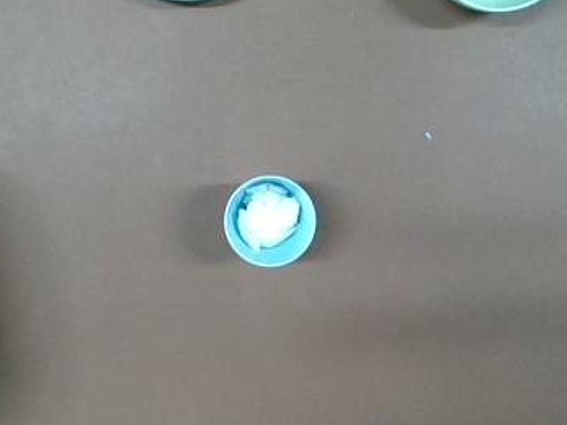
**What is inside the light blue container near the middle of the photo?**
A crumpled white material is inside the light blue container.

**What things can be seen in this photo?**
A round light blue container holding something white and crumpled sits on a brown surface, with a pale green round object and a dark object partly visible at the top edge.

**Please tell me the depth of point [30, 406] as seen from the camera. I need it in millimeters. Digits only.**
622

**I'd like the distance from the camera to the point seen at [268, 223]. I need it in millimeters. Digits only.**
575

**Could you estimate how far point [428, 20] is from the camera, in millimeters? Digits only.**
603

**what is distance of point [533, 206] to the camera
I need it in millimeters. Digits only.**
626

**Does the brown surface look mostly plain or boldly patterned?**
Mostly plain, with a few tiny specks

